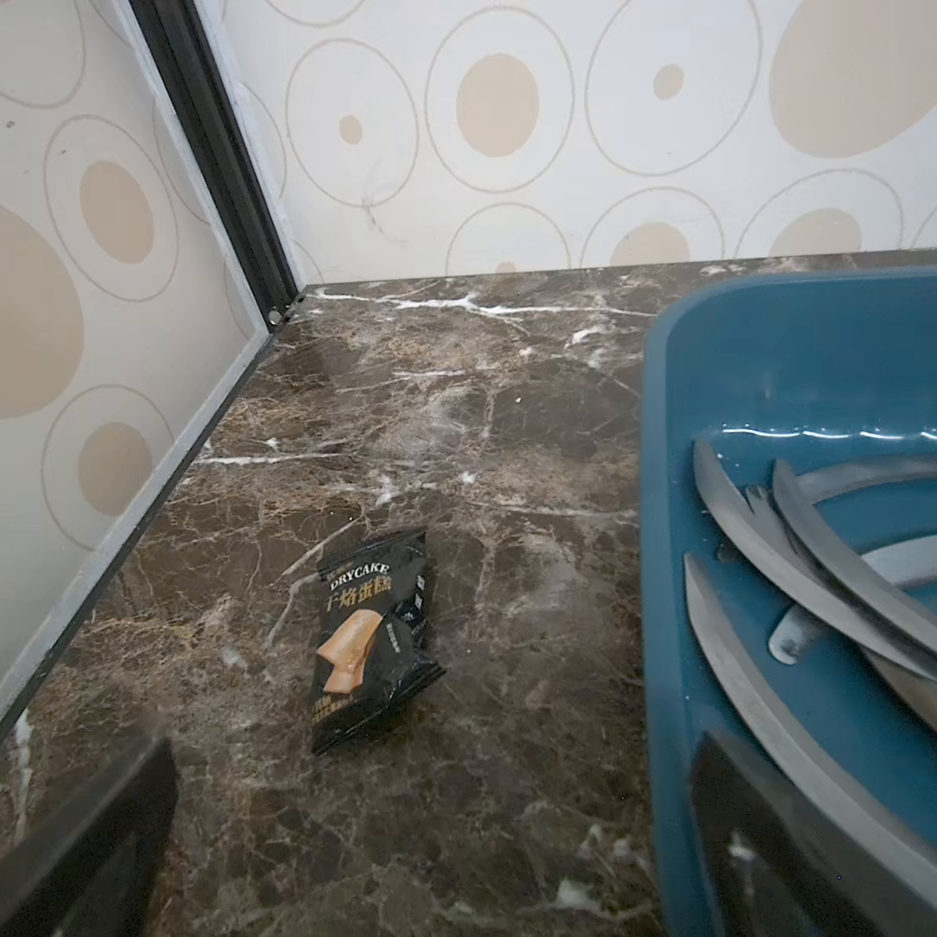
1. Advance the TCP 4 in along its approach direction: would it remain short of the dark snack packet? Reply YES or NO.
NO
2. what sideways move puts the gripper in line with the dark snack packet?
0.8 in left
